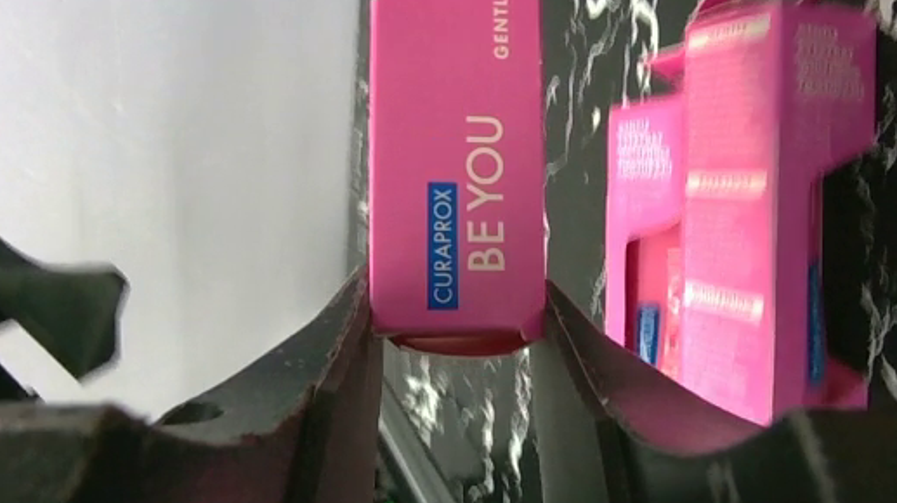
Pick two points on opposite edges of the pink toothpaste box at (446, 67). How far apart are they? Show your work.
True size ~ 3.1 cm
Edge pixels: (372, 67), (540, 67)
Size in the image = 540 - 372 = 168 px
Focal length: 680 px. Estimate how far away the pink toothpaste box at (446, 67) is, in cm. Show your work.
Depth = focal length * true size / size in the image = 680 * 3.1 / 168 = 12.5 cm
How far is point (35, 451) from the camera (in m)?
0.033
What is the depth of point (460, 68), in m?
0.123
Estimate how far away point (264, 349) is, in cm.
76.4
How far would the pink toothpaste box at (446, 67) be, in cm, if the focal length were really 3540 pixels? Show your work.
Depth = focal length * true size / size in the image = 3540 * 3.1 / 168 = 65.3 cm
